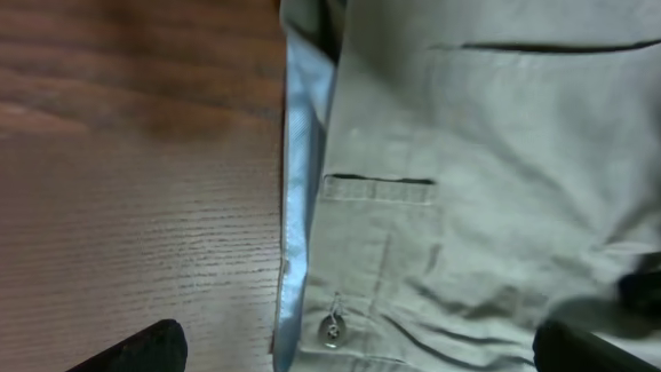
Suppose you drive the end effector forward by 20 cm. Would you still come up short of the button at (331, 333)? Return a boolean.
False
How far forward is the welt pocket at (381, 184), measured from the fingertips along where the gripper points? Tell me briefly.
That'd be 11.3 cm.
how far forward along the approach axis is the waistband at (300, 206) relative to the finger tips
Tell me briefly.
Around 10.1 cm forward.
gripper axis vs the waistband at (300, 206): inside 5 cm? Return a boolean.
True
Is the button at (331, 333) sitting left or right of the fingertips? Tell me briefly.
Pretty sure it's left.
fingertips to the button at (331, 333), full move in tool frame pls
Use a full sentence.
Move the gripper 1.7 cm to the left, 9.1 cm down and 9.3 cm forward.
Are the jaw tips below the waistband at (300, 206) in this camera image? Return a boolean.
True.
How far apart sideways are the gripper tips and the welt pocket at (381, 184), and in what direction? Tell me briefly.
Should be 1.1 cm to the right.
